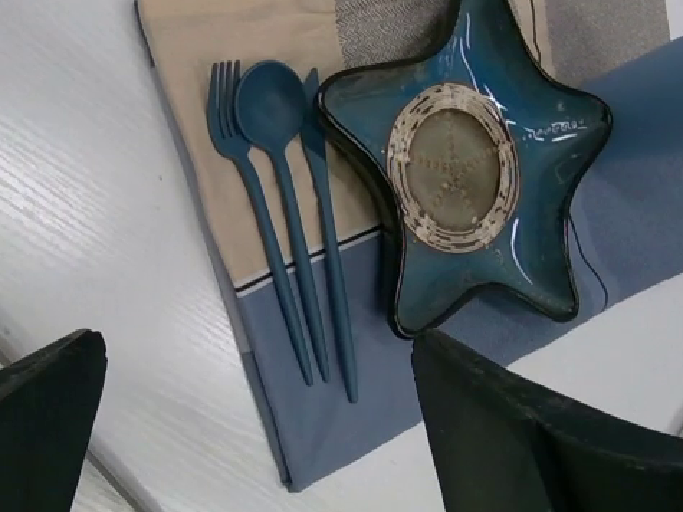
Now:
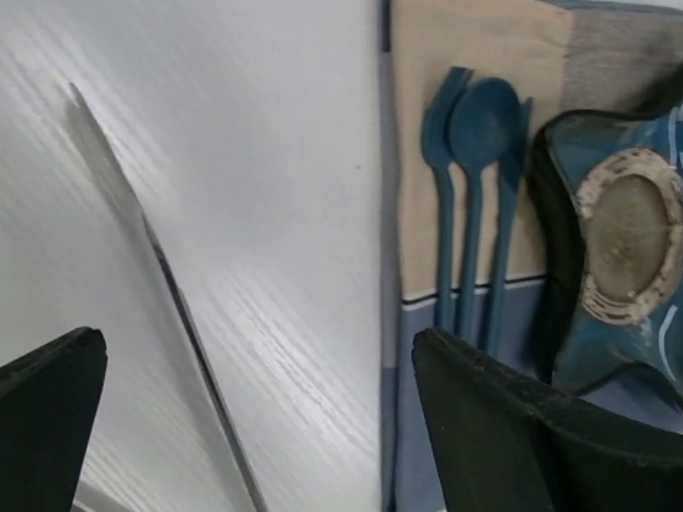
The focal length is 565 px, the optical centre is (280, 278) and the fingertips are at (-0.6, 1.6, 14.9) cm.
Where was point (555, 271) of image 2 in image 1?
[384, 220]
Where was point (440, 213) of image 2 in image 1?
[251, 199]
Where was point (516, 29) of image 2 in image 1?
[277, 10]
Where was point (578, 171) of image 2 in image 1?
[382, 122]
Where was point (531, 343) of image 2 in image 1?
[378, 293]
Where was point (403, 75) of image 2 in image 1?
[172, 84]
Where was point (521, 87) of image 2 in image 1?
[300, 61]
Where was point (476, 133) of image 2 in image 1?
[266, 115]
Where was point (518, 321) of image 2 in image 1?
[363, 276]
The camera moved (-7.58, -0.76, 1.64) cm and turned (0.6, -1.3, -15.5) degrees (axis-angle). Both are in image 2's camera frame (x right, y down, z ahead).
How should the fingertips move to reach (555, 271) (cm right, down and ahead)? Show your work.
In image 1: (384, 220)
Lens distortion: small
With the camera's turn undone = (384, 220) rotated by (-0.6, 1.3, 15.5) degrees = (408, 257)
Disparity in x = 408 - 555 = -147 px
Pixels from centre = 408 - 280 = 128 px
Depth = (focal length * move right - pixels from centre * move ahead) / disparity = (565 * (-7.58) - 128 * 1.64) / (-147) = (-4282.7 - 209.92) / (-147) = -4492.62 / (-147) = 30.6 cm
Right of the camera ≈ 15.0 cm
Down from the camera ≈ -0.4 cm
From the fingertips = (right, down, depth) - fingertips = (15.0, -0.4, 30.6) - (-0.6, 1.6, 14.9) = (15.6, -2.0, 15.7) cm
Between the fingers? no
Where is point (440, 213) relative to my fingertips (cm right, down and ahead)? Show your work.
In image 1: (251, 199)
Lens distortion: small
With the camera's turn undone = (251, 199) rotated by (-0.6, 1.3, 15.5) degrees = (285, 202)
Disparity in x = 285 - 440 = -155 px
Pixels from centre = 285 - 280 = 5 px
Depth = (focal length * move right - pixels from centre * move ahead) / disparity = (565 * (-7.58) - 5 * 1.64) / (-155) = (-4282.7 - 8.2) / (-155) = -4290.9 / (-155) = 27.7 cm
Right of the camera = (x - centre x) * depth / focal length = (440 - 280) * 27.7 / 565 = 7.8 cm
Down from the camera = (y - centre y) * depth / focal length = (213 - 278) * 27.7 / 565 = -3.2 cm
From the fingertips = (right, down, depth) - fingertips = (7.8, -3.2, 27.7) - (-0.6, 1.6, 14.9) = (8.4, -4.8, 12.8) cm
Between the fingers? no
